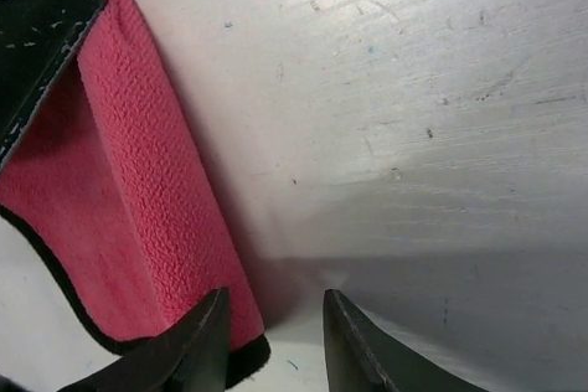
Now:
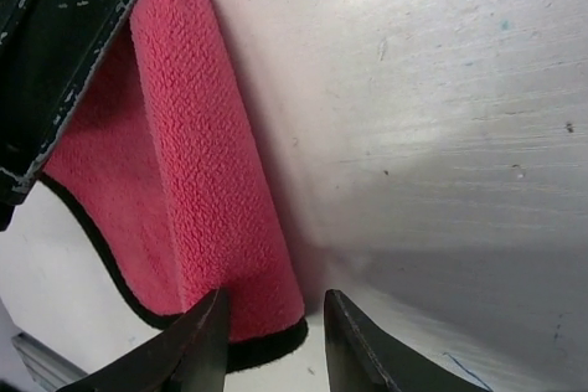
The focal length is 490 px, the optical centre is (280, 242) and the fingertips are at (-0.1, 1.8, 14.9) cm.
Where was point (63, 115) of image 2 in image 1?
[8, 147]
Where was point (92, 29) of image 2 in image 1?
[38, 67]
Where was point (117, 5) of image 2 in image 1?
[62, 47]
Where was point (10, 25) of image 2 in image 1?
out of view
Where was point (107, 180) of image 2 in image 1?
[64, 211]
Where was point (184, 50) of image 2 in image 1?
[132, 84]
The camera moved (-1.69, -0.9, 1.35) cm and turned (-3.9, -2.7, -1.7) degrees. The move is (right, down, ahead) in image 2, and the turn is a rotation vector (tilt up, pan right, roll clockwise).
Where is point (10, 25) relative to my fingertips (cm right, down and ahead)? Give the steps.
In image 1: out of view, so can't triangulate
Depth by eye ≈ 13.4 cm
Right of the camera = (x − centre x) × depth / focal length = (10 − 280) × 13.4 / 490 = -7.4 cm
Down from the camera = (y − centre y) × depth / focal length = (25 − 242) × 13.4 / 490 = -5.9 cm
Offset = (right, down, depth) − fingertips = (-7.4, -5.9, 13.4) − (-0.1, 1.8, 14.9) = (-7.3, -7.7, -1.5) cm
Would the fingertips close on that exact spot? no
